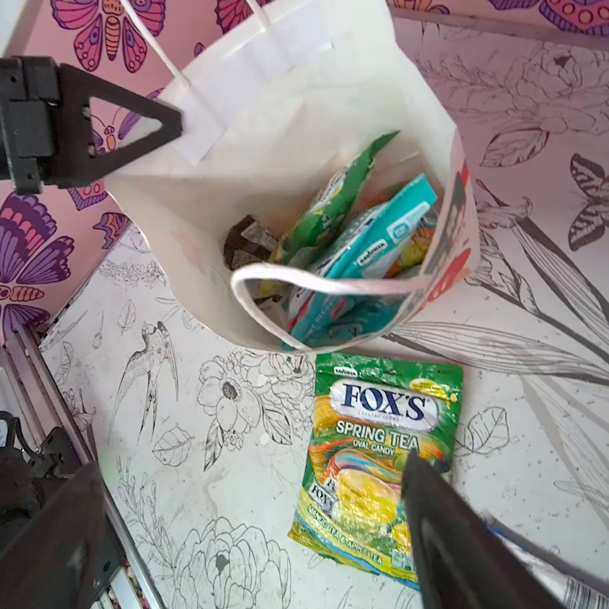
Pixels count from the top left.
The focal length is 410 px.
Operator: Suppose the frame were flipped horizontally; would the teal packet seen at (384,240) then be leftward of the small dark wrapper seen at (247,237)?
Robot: yes
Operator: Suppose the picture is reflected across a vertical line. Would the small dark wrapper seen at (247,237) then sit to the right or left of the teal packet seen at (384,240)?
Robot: right
